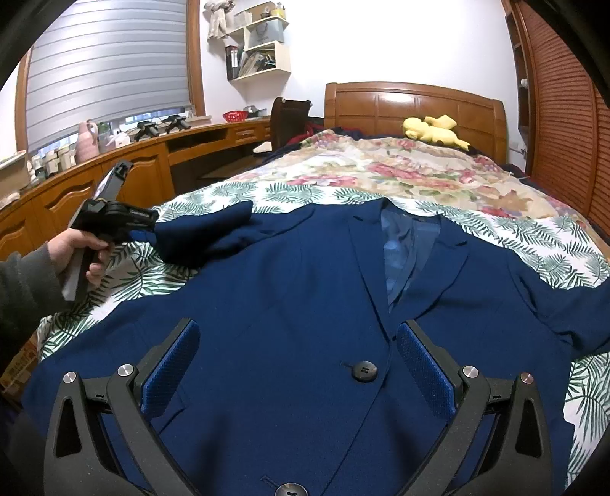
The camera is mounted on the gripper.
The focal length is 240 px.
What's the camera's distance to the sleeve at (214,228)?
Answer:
approximately 320 mm
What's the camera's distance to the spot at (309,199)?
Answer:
approximately 551 mm
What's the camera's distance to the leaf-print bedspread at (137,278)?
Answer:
approximately 297 mm
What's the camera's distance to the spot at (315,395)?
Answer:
approximately 139 mm
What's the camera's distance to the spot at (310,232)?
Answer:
approximately 367 mm
